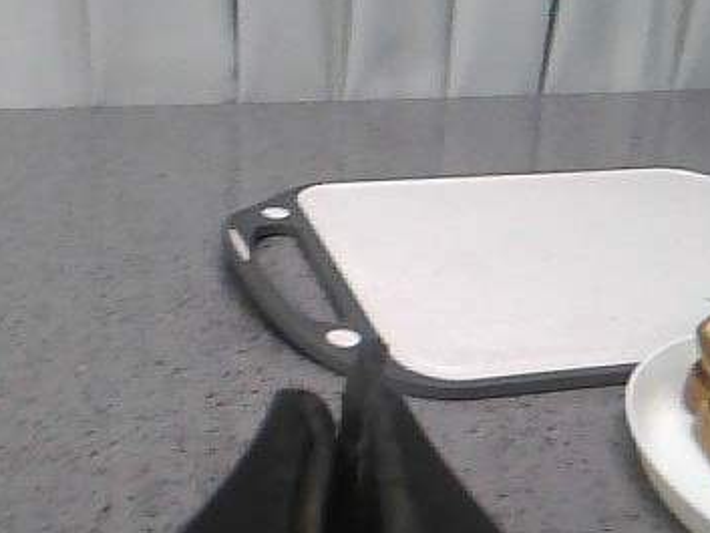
hey which is further back, point (178,491) or point (334,129)
Point (334,129)
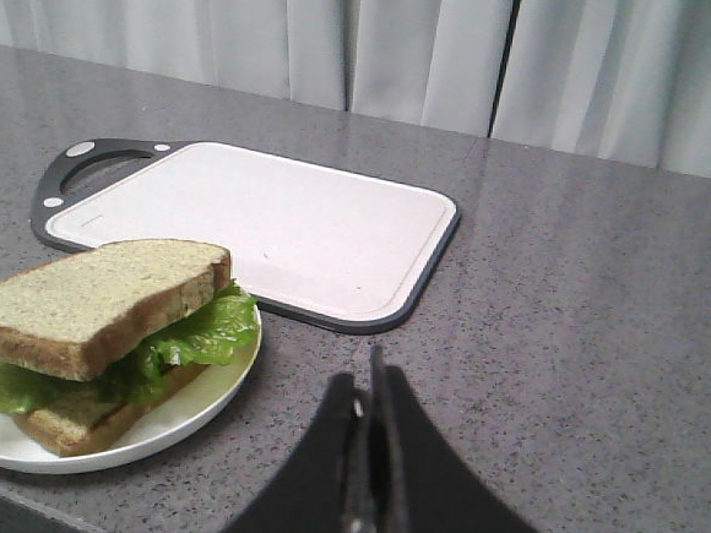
hey which is further back, point (314,300) or point (93,413)
Point (314,300)
